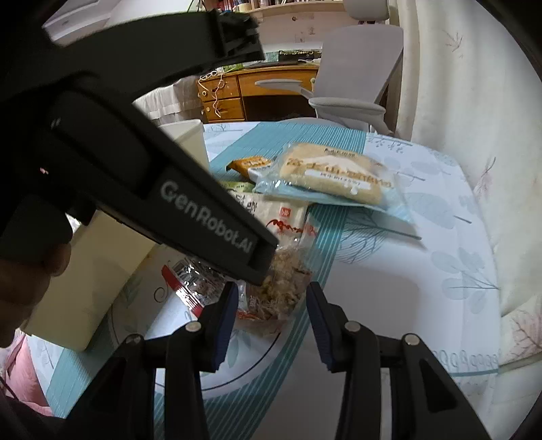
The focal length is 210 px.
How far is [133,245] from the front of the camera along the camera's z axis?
0.568 ft

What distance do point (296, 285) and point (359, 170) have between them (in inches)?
5.55

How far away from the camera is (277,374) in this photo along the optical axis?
0.123 m

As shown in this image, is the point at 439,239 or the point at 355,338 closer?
the point at 355,338

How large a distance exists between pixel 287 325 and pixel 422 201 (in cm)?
21.9

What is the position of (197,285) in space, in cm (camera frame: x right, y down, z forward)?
(-6.6, 4.6, 17.2)

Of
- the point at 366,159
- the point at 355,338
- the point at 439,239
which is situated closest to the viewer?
the point at 355,338

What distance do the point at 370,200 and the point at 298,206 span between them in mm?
68

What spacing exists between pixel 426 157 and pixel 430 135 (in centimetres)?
10.4

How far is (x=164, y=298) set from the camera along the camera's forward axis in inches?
6.70

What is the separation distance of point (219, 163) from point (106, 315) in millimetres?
274

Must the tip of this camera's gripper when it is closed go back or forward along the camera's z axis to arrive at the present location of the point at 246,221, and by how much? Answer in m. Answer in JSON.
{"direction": "back", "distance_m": 0.057}

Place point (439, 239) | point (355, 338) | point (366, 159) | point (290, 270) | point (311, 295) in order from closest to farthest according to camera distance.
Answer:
point (355, 338) < point (311, 295) < point (290, 270) < point (439, 239) < point (366, 159)

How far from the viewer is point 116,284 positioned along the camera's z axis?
0.161 meters

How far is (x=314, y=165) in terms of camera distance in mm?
204

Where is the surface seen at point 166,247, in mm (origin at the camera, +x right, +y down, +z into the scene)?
(-117, 16, 208)

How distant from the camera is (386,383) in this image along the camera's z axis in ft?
0.345

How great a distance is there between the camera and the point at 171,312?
161 mm

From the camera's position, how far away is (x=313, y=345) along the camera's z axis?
0.442 feet

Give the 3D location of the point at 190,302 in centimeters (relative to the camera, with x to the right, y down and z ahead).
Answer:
(-7.1, 6.1, 16.5)

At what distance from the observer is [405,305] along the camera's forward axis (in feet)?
0.461

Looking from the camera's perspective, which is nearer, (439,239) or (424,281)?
(424,281)

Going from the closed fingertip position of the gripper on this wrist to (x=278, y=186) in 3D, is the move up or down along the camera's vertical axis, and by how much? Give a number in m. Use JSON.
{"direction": "up", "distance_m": 0.083}

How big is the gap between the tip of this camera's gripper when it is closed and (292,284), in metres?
0.018

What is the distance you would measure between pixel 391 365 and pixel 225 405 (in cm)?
11.9

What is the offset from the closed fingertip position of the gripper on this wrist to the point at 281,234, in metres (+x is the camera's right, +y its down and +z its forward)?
(0.007, -0.035, 0.049)
